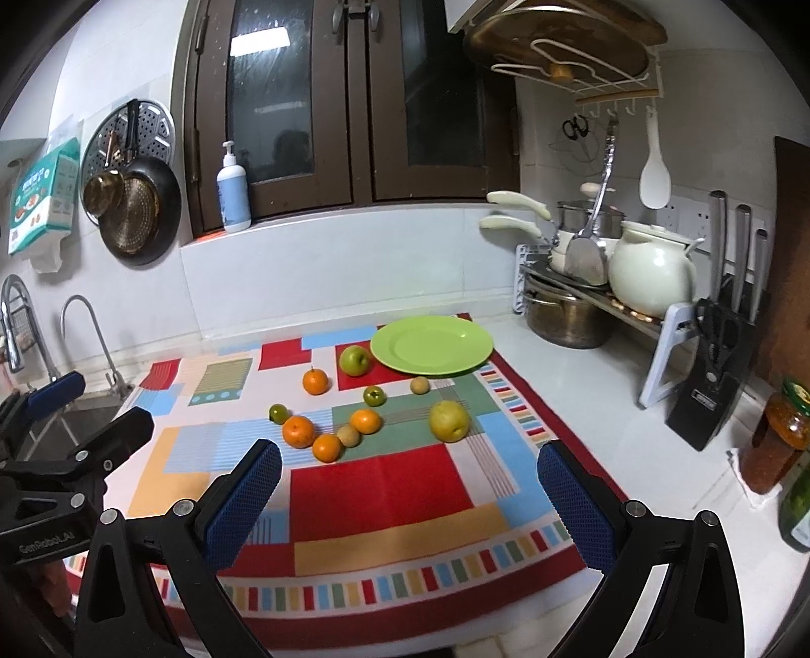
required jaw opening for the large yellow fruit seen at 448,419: 0.046 m
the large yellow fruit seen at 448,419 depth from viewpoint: 0.348 m
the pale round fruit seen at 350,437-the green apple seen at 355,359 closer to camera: the pale round fruit
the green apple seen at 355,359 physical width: 0.050 m
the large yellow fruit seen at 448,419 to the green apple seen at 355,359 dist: 0.198 m
